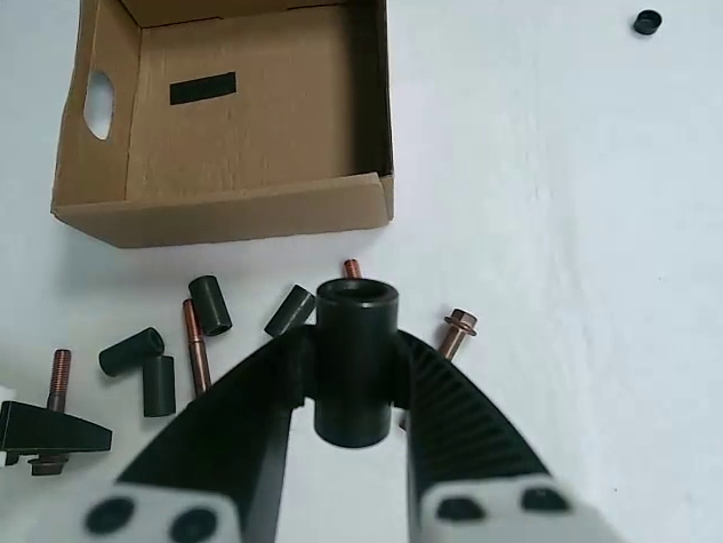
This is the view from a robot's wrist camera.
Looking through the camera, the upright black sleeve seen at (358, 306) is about 12.3 cm away.
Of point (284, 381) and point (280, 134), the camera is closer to point (284, 381).
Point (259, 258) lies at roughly 32.5 cm from the camera.
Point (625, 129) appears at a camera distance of 31.7 cm.
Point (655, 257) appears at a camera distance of 29.3 cm.
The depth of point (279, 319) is 30.0 cm.
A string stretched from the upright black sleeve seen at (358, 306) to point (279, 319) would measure 18.4 cm.
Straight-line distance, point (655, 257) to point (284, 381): 25.9 cm.
